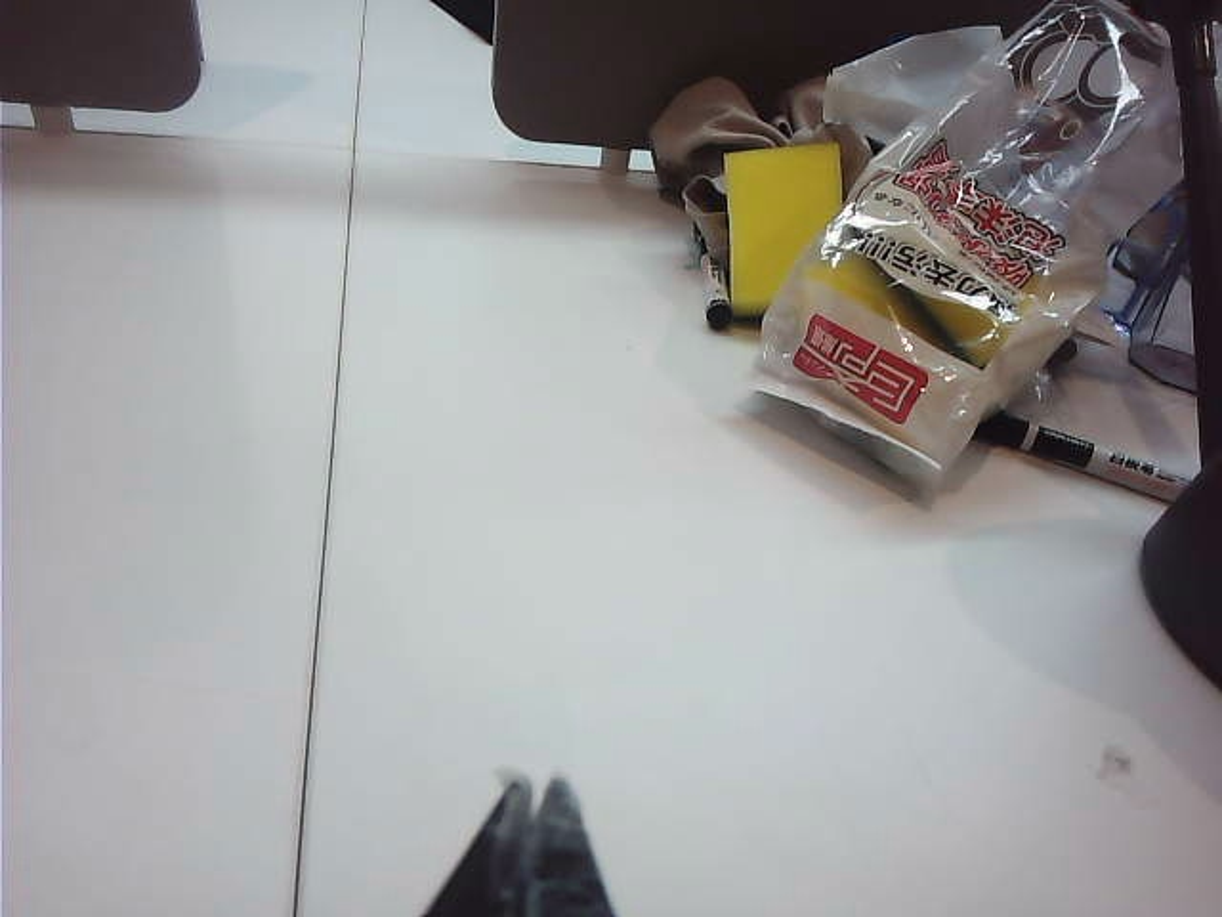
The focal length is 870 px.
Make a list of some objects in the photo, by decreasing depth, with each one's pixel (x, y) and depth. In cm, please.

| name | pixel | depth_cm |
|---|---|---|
| brown cloth | [709, 119] | 61.4 |
| yellow sponge | [779, 199] | 52.7 |
| clear plastic snack bag | [959, 260] | 41.8 |

